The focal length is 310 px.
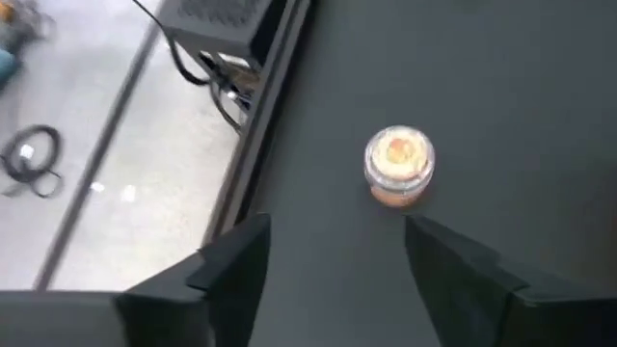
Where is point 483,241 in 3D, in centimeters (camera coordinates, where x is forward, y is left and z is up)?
(20.1, -11.2, -4.2)

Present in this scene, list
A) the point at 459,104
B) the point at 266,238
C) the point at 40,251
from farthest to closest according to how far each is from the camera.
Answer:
the point at 40,251, the point at 459,104, the point at 266,238

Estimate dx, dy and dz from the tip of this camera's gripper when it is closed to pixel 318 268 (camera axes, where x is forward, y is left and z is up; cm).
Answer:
(11.0, 0.5, -4.5)

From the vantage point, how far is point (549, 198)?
19.9 centimetres

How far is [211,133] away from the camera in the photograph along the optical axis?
1.25 m

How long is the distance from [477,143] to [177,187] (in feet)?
3.93

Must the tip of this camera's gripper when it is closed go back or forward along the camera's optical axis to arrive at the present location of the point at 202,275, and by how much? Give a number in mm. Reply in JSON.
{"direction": "back", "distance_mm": 45}

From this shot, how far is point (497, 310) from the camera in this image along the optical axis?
62mm

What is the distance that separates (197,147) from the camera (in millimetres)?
1252

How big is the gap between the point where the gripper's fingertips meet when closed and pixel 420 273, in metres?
0.03

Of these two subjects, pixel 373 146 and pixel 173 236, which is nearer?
pixel 373 146

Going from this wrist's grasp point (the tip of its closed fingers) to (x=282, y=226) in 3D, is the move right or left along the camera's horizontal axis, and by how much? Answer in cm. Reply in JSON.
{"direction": "left", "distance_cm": 3.1}

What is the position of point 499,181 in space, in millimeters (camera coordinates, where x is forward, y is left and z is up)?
(208, -127, -3)

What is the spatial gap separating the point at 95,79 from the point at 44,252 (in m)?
0.82

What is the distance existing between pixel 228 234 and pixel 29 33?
236.9 cm

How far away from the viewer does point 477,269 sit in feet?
0.22

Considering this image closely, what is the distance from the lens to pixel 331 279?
21.6 cm

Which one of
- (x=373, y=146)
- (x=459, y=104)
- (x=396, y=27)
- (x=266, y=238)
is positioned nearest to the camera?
(x=266, y=238)

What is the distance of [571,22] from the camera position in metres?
0.22

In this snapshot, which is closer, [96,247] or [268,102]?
[268,102]

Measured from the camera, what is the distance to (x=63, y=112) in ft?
4.88

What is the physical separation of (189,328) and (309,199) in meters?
0.18

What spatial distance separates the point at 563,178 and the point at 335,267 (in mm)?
160

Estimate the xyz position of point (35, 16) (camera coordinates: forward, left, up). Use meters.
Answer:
(1.730, 1.540, 0.893)

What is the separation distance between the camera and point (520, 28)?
0.23 m

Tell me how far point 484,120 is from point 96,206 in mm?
1485

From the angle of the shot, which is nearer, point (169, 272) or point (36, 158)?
point (169, 272)
